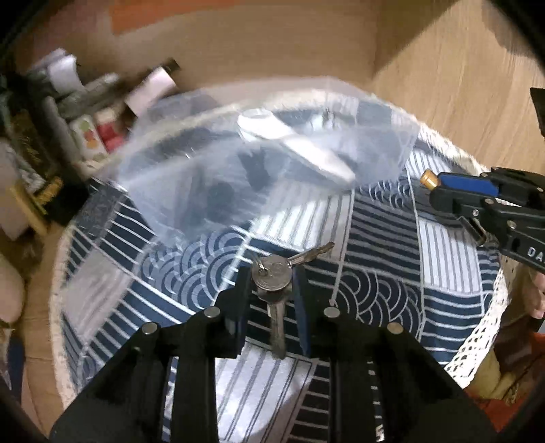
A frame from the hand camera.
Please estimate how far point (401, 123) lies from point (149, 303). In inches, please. 11.0 inches
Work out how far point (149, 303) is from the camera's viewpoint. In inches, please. 4.9 inches
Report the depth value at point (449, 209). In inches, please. 4.4 inches
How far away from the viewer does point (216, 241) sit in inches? 6.3 inches
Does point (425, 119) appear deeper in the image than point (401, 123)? yes
